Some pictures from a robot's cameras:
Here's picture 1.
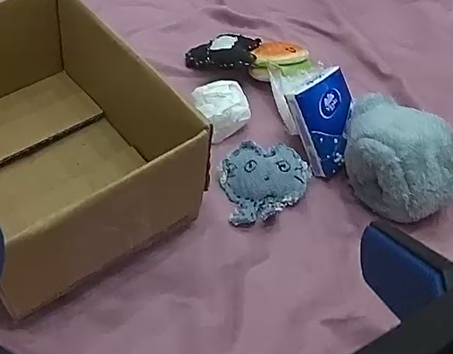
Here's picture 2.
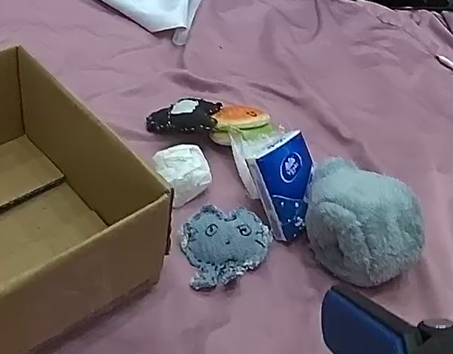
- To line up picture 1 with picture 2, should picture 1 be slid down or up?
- down
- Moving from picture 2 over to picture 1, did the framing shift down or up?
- down
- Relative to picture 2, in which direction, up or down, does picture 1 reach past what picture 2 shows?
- down
